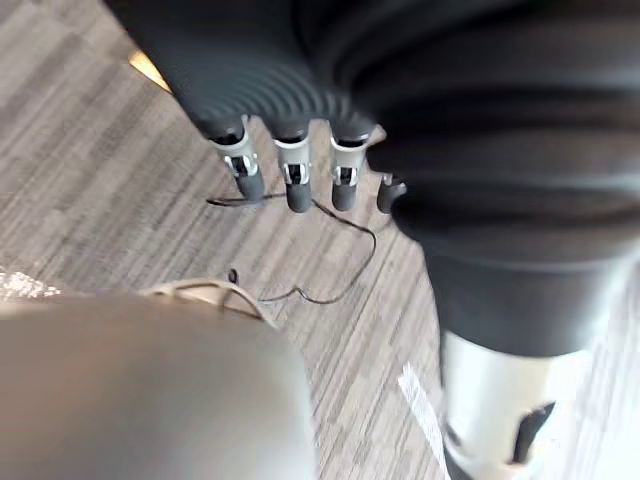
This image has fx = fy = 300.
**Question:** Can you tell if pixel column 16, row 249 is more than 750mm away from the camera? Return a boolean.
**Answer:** False

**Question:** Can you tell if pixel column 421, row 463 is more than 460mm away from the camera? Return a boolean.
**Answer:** True

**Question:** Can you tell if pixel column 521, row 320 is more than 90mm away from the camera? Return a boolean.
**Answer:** False

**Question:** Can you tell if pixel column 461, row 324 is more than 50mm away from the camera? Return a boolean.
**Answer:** True

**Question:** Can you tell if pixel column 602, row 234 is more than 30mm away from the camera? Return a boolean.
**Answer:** True

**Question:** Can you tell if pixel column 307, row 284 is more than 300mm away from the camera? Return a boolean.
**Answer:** True

